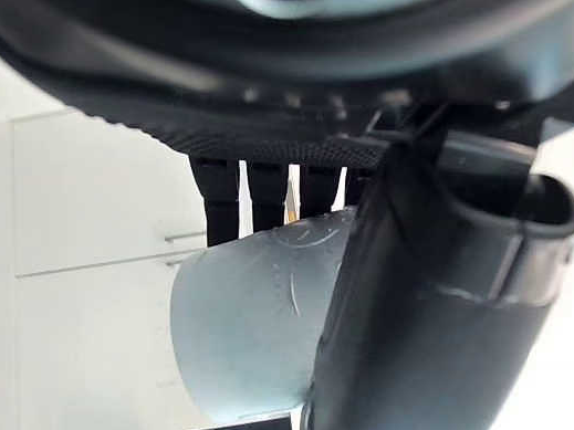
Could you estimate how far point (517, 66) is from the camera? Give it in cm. Approximately 4.4cm.
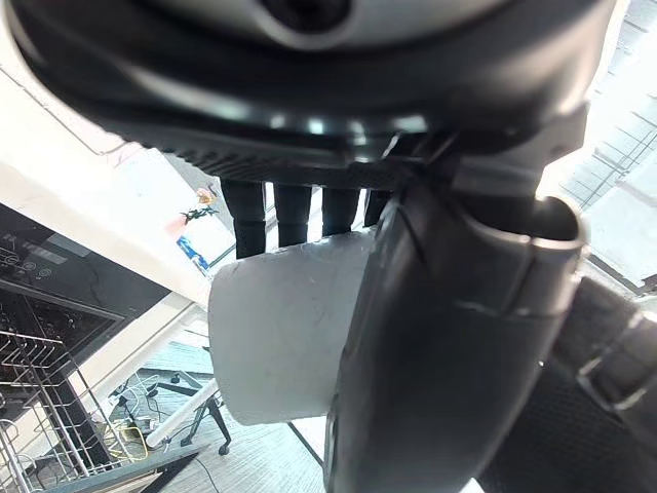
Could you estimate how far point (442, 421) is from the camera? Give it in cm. Approximately 5.8cm.
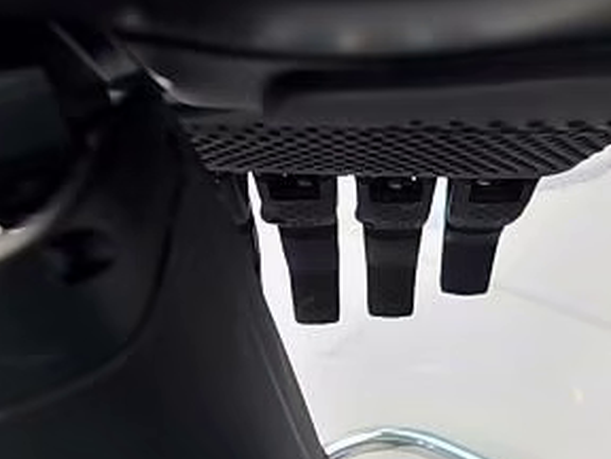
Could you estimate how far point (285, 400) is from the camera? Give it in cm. Approximately 7.6cm.
